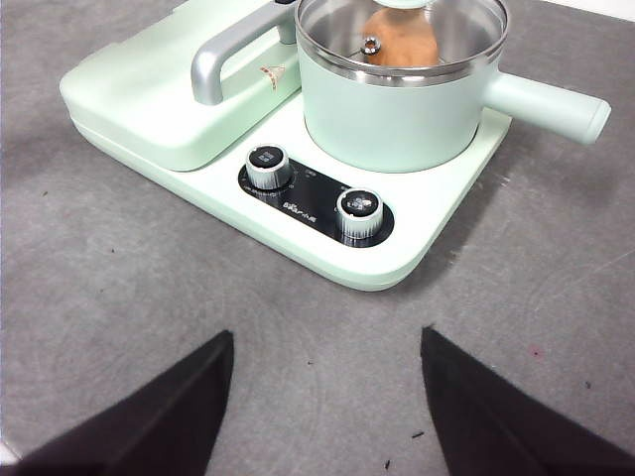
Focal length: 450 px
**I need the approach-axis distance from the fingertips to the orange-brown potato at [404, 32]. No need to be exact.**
approx. 26 centimeters

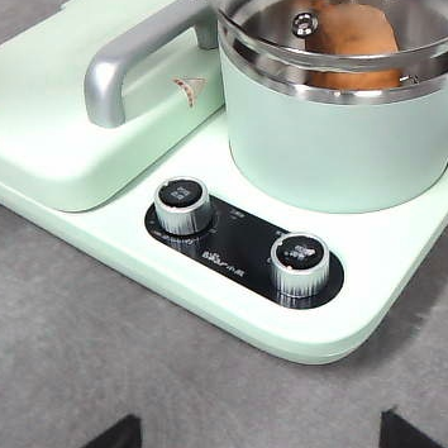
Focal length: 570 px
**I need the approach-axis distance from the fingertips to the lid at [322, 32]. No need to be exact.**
approx. 28 centimeters

